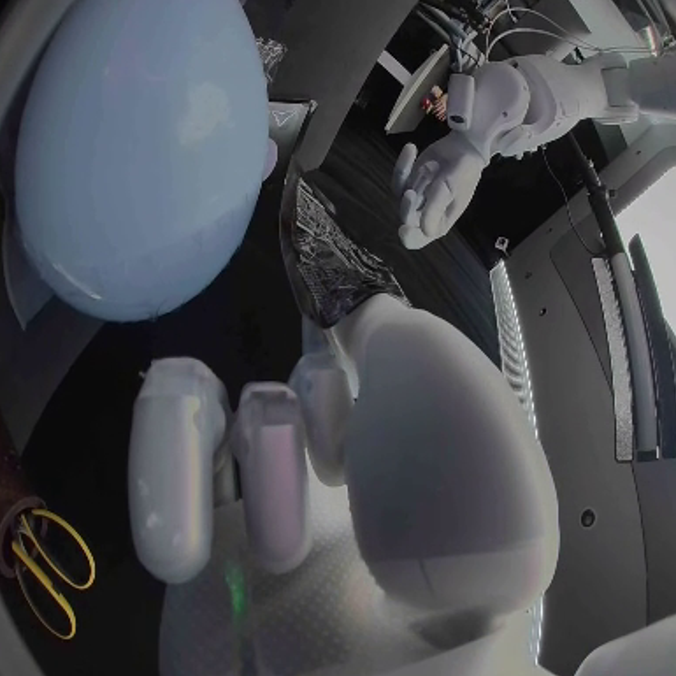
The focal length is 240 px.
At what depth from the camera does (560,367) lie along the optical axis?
1.177 m

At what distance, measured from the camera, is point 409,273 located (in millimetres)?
1445

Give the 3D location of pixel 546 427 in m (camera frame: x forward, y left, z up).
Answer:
(1.084, -1.331, -0.443)

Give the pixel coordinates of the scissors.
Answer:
(35, 566)

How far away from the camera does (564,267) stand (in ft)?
4.948

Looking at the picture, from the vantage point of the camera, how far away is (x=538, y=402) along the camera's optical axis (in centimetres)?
123.8

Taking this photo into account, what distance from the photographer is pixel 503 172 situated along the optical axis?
2129 mm

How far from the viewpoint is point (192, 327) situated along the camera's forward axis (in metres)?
0.647

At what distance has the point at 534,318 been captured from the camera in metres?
1.628

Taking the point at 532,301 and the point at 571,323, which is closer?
the point at 571,323

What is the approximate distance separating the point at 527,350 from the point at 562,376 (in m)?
0.438

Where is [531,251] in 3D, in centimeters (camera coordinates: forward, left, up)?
(206.9, -217.4, 84.4)

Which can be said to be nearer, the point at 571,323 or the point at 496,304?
the point at 571,323

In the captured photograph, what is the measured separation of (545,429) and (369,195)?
1.767m

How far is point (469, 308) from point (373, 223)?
1034 mm

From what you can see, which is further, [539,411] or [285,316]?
[539,411]

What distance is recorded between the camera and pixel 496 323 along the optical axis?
206.3 centimetres

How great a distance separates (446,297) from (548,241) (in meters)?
1.614
